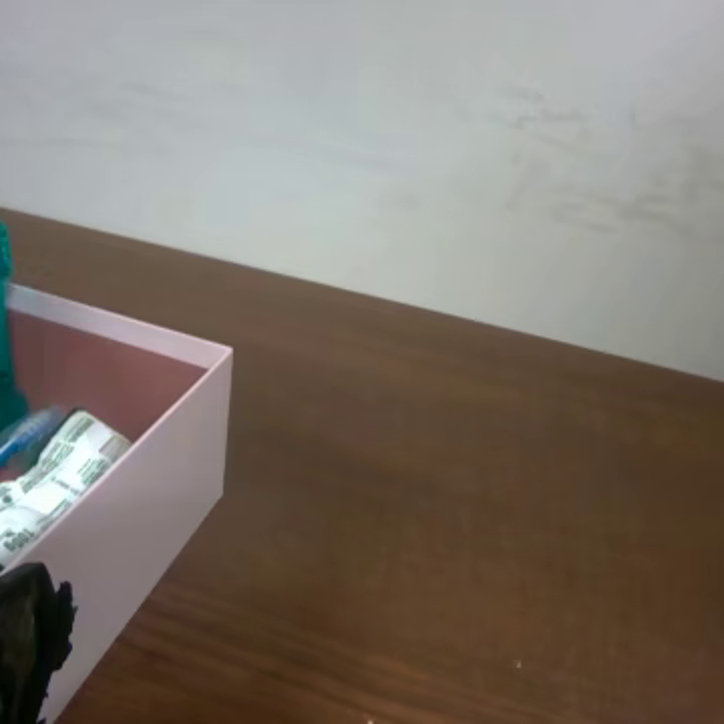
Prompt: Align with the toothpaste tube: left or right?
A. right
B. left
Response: B.

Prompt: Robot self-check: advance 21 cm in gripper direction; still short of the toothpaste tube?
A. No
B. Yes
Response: A.

